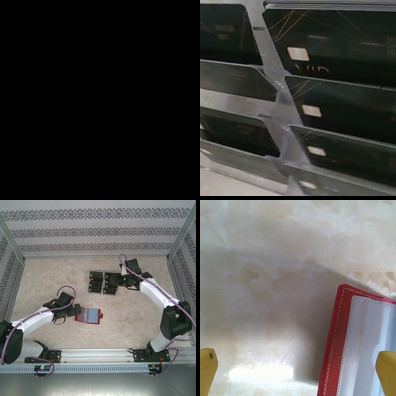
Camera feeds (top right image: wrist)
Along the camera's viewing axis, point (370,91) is 16.5 centimeters out.
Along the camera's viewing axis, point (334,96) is 17.8 centimeters out.
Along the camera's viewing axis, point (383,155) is 18.2 centimeters out.
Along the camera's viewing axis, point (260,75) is 20.3 centimeters out.
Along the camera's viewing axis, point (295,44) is 17.6 centimeters out.
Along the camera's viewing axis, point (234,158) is 25.7 centimeters out.
